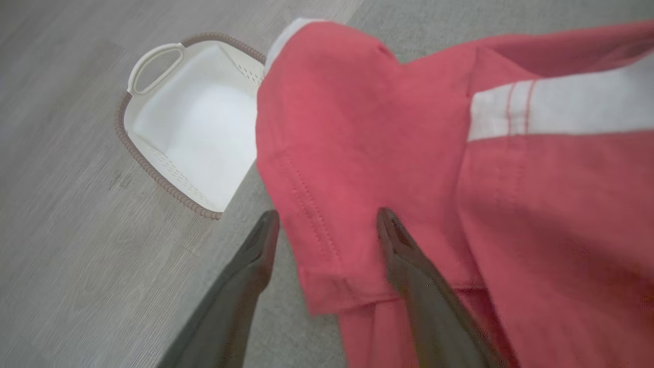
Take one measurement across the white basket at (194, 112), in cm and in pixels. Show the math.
Actual size ≈ 24.9 cm
Edges: (155, 179), (237, 41)
Size in pixels = √((237 − 155)² + (179 − 41)²) = 161 px
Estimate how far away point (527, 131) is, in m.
0.068
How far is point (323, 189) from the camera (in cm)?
10.5
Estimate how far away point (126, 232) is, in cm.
48.2
